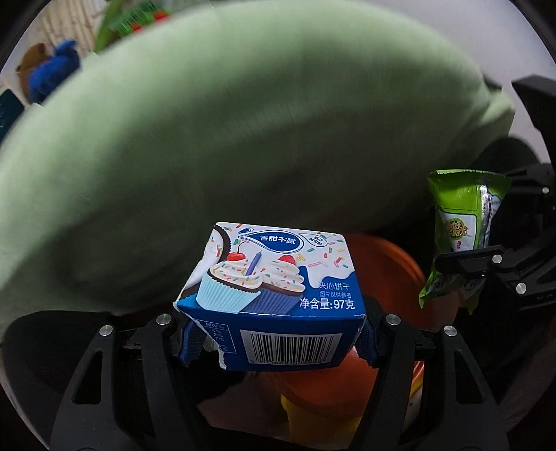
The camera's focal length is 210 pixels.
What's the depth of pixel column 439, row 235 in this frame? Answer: 4.5 in
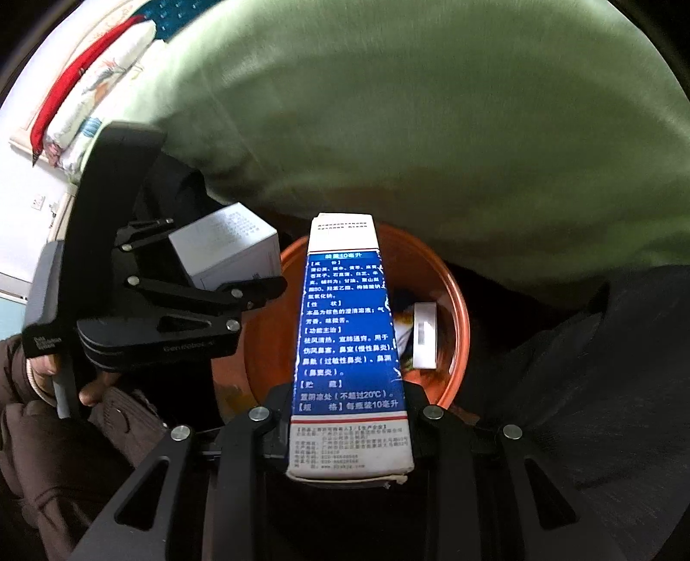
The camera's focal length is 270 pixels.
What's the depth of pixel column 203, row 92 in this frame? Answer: 4.7 in
